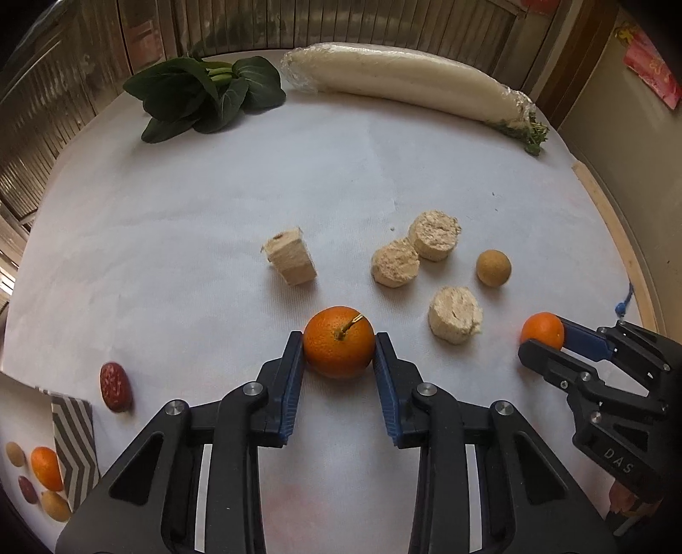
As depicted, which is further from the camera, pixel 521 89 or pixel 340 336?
pixel 521 89

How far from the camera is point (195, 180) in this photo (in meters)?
0.170

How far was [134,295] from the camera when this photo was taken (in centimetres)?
12.8

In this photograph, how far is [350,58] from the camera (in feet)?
0.634

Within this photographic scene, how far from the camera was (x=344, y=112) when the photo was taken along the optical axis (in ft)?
0.729

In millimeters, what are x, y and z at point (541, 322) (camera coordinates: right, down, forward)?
(125, 27, 124)

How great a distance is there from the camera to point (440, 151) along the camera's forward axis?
21.0 cm

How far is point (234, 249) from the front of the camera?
0.148 metres

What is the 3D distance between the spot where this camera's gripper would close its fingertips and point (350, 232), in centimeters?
7.0

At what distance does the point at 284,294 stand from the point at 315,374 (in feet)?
0.149

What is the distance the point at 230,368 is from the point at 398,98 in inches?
11.64

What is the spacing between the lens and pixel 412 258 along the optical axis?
0.457 ft

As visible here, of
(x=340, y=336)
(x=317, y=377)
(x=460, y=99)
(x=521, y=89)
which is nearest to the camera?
(x=340, y=336)

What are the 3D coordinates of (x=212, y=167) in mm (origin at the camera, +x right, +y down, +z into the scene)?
(-98, -87, 177)

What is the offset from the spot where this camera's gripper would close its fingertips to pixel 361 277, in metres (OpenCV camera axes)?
(0.014, -0.035, 0.018)

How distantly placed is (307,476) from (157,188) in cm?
22.2

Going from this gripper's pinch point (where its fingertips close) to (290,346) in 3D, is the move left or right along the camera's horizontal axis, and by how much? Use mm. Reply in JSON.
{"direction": "left", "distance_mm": 19}

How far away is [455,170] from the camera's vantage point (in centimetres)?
20.1

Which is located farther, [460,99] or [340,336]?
[460,99]

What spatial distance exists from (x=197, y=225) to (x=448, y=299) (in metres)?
0.160

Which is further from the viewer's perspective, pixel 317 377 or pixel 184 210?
pixel 184 210

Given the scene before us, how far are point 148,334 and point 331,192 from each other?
148 millimetres

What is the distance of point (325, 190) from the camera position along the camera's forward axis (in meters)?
0.174

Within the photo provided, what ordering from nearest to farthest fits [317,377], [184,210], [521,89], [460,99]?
[317,377] < [184,210] < [460,99] < [521,89]

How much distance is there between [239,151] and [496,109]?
29.0 cm

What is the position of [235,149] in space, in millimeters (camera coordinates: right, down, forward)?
(-84, -106, 187)

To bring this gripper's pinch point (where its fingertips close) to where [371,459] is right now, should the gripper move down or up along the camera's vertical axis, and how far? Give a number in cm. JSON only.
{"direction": "down", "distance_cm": 5.5}
